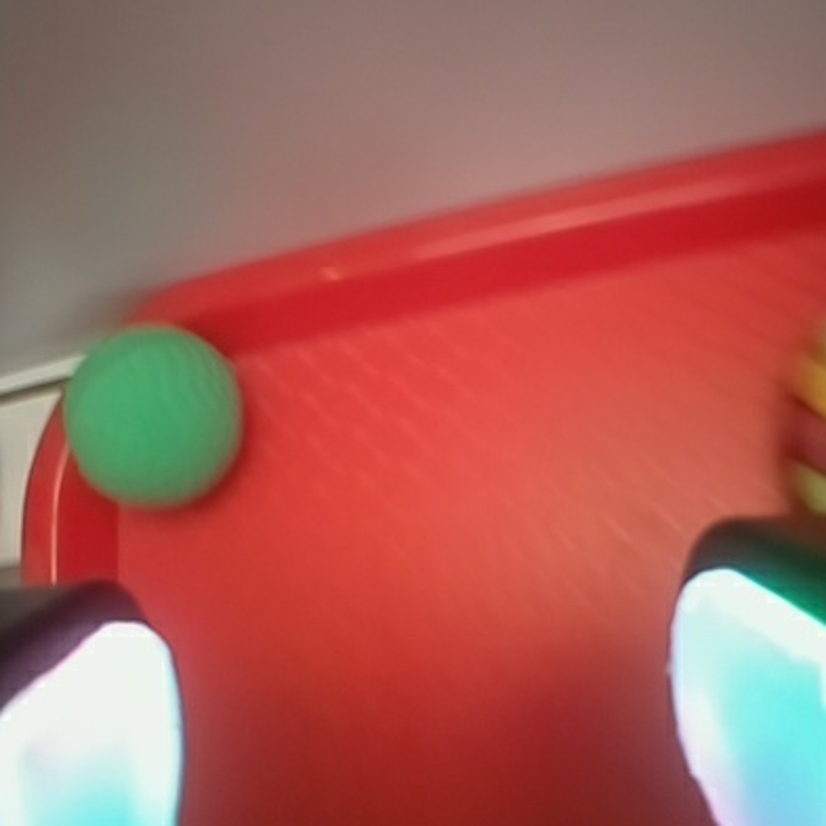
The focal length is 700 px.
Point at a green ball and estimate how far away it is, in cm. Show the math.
Pixel: (154, 417)
Opposite edges: (147, 326), (160, 508)
Span in the image = √((160 − 147)² + (508 − 326)²) = 182 px
Real span ≈ 4.1 cm
Depth = focal length × real span ÷ span in the image = 700 × 4.1 ÷ 182 = 15.8 cm
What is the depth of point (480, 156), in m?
0.154
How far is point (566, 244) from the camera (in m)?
0.163
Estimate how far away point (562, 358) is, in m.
0.162
